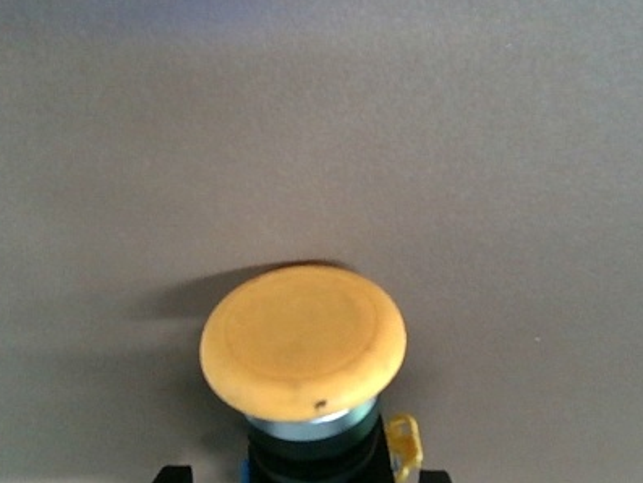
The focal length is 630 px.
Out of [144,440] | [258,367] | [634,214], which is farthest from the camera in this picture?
[144,440]

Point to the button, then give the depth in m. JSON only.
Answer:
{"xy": [306, 360], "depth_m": 0.107}

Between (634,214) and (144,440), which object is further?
(144,440)

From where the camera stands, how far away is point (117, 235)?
12.4cm

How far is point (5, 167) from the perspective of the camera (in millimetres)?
115

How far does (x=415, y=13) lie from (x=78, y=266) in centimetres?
8.0

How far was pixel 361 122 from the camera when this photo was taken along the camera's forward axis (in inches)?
4.56

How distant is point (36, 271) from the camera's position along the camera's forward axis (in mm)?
127

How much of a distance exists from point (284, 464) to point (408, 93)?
0.248 feet

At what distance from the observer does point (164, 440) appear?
6.10 inches

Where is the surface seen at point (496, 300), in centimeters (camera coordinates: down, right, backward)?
(1.3, 4.0, -14.0)

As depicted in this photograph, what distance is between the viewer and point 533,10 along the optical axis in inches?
4.25

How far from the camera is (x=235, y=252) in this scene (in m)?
0.128

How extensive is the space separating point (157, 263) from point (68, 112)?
3.3cm

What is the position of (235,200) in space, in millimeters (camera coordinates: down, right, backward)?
(-8, -16, -122)

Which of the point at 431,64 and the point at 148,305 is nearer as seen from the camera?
the point at 431,64

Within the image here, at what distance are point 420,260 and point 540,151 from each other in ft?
0.106

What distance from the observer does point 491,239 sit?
13.1 centimetres
